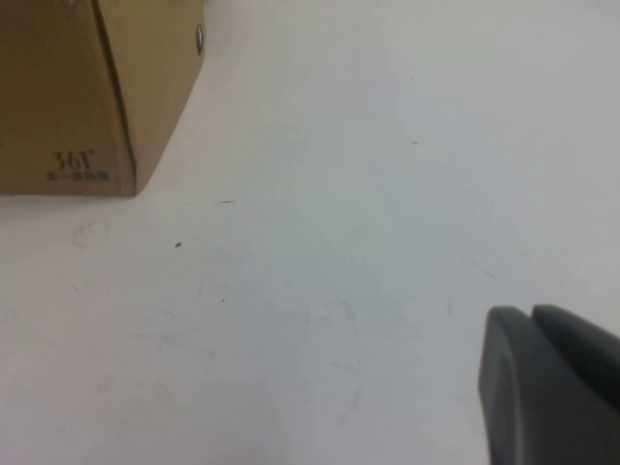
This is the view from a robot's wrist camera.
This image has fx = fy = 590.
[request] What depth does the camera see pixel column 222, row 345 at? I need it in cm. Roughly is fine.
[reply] 28
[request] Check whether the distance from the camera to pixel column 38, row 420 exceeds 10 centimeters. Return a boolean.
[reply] true
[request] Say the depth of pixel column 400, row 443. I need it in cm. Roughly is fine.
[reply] 24
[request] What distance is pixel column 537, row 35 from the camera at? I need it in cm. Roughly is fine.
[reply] 54
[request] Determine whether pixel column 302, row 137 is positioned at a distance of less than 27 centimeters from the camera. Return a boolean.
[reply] false
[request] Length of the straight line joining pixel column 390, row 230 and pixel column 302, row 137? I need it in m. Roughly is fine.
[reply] 0.12
